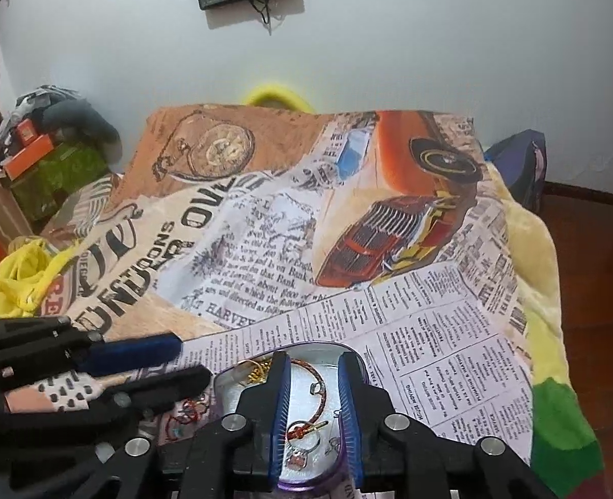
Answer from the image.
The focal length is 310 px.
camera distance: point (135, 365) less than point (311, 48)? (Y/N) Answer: Y
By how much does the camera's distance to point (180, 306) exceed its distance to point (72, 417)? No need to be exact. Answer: 8 inches
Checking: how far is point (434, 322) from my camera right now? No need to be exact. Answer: 9 inches
